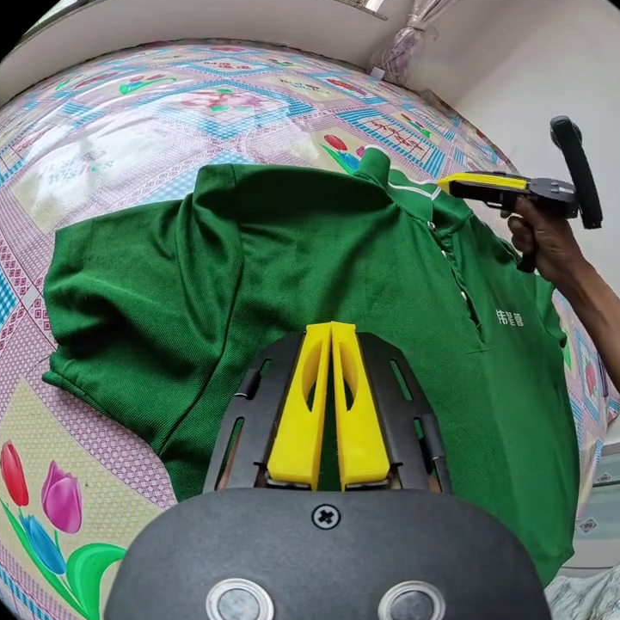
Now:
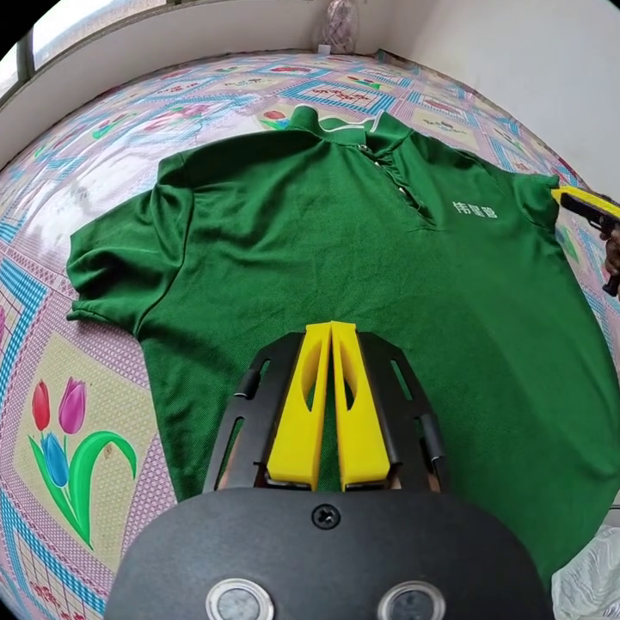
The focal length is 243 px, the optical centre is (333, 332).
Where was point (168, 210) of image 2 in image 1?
[202, 247]
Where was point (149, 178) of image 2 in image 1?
[176, 177]
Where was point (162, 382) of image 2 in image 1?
hidden
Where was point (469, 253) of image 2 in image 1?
[504, 375]
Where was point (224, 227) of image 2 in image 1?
[283, 309]
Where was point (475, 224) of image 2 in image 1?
[509, 337]
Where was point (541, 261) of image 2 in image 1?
[547, 373]
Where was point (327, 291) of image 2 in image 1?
hidden
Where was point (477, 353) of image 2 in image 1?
[495, 480]
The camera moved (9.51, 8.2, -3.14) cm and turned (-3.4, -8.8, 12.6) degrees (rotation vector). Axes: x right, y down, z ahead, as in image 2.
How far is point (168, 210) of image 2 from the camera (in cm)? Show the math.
In image 1: (202, 247)
Lens distortion: too large to triangulate
Estimated depth ≈ 22.1 cm
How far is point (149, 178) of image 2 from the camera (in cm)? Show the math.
In image 1: (176, 177)
Lens distortion: too large to triangulate
Estimated depth ≈ 25.0 cm
